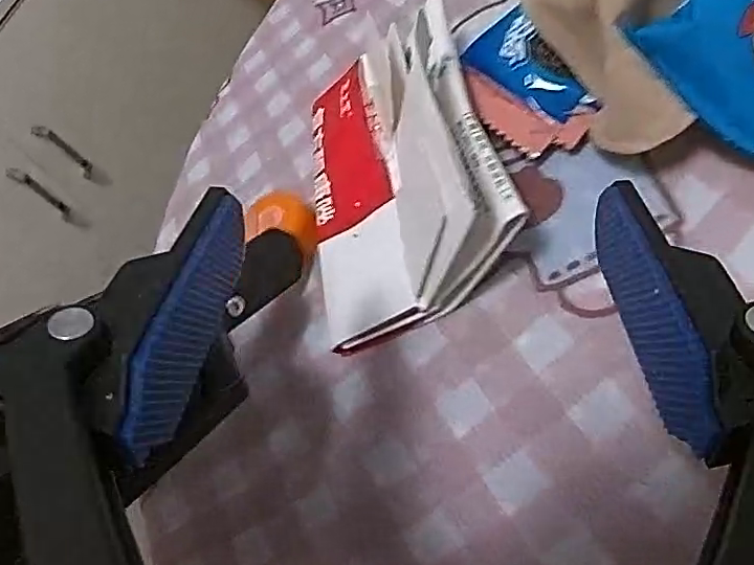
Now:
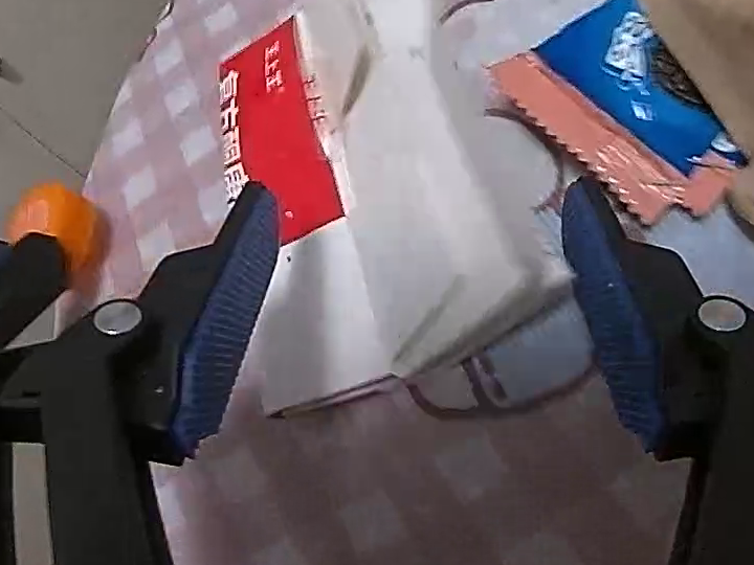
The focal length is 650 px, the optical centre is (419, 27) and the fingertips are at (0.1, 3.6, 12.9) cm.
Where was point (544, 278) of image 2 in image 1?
[496, 215]
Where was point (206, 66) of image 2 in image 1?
[255, 114]
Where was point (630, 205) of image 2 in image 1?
[521, 148]
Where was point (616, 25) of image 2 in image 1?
[507, 29]
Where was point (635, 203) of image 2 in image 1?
[525, 147]
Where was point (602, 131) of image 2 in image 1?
[502, 101]
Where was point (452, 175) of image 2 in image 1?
[442, 151]
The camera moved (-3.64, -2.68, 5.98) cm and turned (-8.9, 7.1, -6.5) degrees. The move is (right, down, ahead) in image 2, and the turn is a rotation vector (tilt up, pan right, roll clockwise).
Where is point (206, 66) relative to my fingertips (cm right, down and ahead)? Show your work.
In image 1: (255, 114)
Lens distortion: small
Corrected for the turn = (255, 114) rotated by (8.9, -7.1, 6.5) degrees = (164, -10)
Disparity in y = -10 - 66 = -76 px
Pixels from centre = -10 - 27 = -37 px
Depth = (focal length * move down - pixels from centre * move ahead) / disparity = (650 * (-2.68) - (-37) * 5.98) / (-76) = (-1742 - (-221.26)) / (-76) = -1520.74 / (-76) = 20.0 cm
Right of the camera: about -6.8 cm
Down from the camera: about 1.3 cm
Offset = (right, down, depth) - fingertips = (-6.8, 1.3, 20.0) - (0.1, 3.6, 12.9) = (-6.9, -2.3, 7.1) cm
Between the fingers? no
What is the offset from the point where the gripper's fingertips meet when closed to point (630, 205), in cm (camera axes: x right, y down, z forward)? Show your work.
In image 1: (521, 148)
Lens distortion: noticeable, but triangulation still works here
Corrected for the turn = (521, 148) rotated by (8.9, -7.1, 6.5) degrees = (430, 51)
Disparity in x = 430 - 630 = -200 px
Pixels from centre = 430 - 419 = 11 px
Depth = (focal length * move right - pixels from centre * move ahead) / disparity = (650 * (-3.64) - 11 * 5.98) / (-200) = (-2366 - 65.78) / (-200) = -2431.78 / (-200) = 12.2 cm
Right of the camera: about 4.2 cm
Down from the camera: about 3.6 cm
Offset = (right, down, depth) - fingertips = (4.2, 3.6, 12.2) - (0.1, 3.6, 12.9) = (4.1, 0.0, -0.7) cm
Between the fingers? maybe
